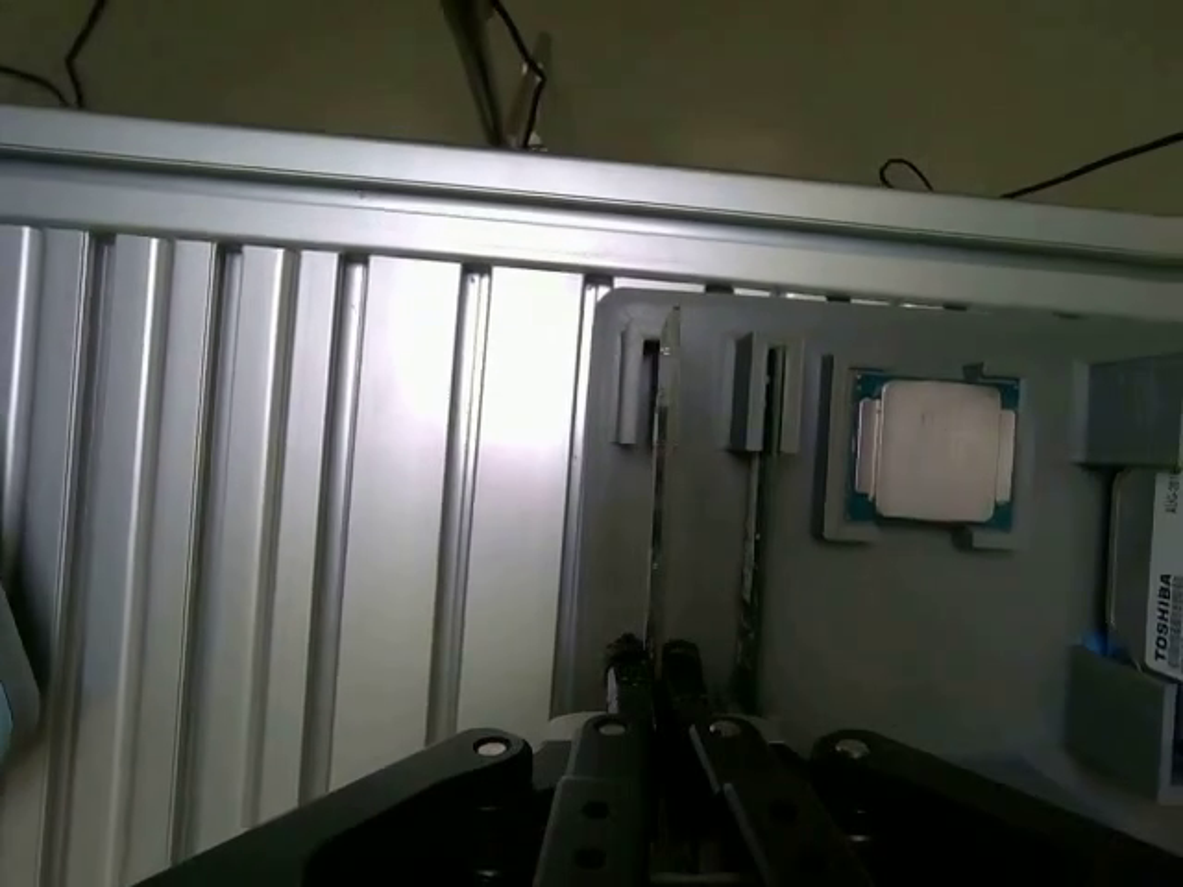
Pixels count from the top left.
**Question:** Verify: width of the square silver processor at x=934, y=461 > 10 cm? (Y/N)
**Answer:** N

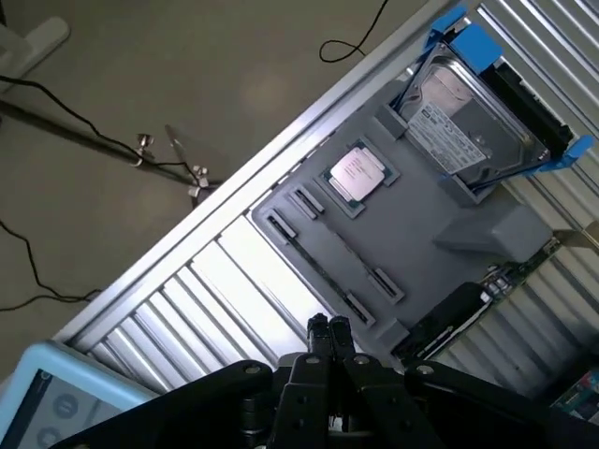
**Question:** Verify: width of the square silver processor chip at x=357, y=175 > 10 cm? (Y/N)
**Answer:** N

